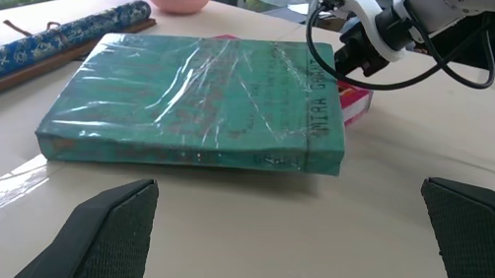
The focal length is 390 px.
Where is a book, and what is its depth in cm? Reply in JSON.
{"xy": [243, 104], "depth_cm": 33.7}
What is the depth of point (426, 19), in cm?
35.9
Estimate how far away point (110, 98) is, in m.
0.337
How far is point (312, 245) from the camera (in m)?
0.262
